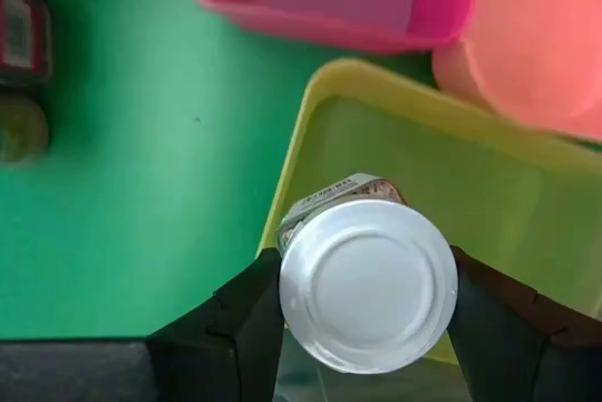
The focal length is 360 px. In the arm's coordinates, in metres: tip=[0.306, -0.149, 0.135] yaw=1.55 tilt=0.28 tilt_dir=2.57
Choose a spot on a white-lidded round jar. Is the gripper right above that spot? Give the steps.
White-lidded round jar: pixel (366, 284)
Where the gripper would land: (361, 267)
Gap right in the picture: about -0.003 m
Gap up in the picture: about 0.001 m
Picture right, in the arm's axes = (cos(yaw), sin(yaw)) = (cos(1.55), sin(1.55)) = (0.021, 1.000)
Picture up, in the arm's axes = (-sin(yaw), cos(yaw)) = (-1.000, 0.021)
Move = gap right * picture right + gap up * picture up = -0.003 * (0.021, 1.000) + 0.001 * (-1.000, 0.021) = (-0.001, -0.003) m
Target = tip + move = (0.306, -0.149) + (-0.001, -0.003) = (0.305, -0.152) m
Distance to move = sqrt((-0.001)^2 + (-0.003)^2) = 0.003 m
Lined up (within 0.02 m)? 0.003 < 0.02, so yes
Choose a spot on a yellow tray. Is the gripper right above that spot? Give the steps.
Yellow tray: pixel (492, 191)
Where the gripper would land: (361, 267)
Gap right in the picture: about 0.121 m
Gap up in the picture: about 0.013 m
Picture right, in the arm's axes = (cos(yaw), sin(yaw)) = (cos(1.55), sin(1.55)) = (0.021, 1.000)
Picture up, in the arm's axes = (-sin(yaw), cos(yaw)) = (-1.000, 0.021)
Move = gap right * picture right + gap up * picture up = 0.121 * (0.021, 1.000) + 0.013 * (-1.000, 0.021) = (-0.010, 0.121) m
Target = tip + move = (0.306, -0.149) + (-0.010, 0.121) = (0.296, -0.028) m
Distance to move = sqrt((-0.010)^2 + 0.121^2) = 0.121 m
Lined up (within 0.02 m)? 0.121 >= 0.02, so no
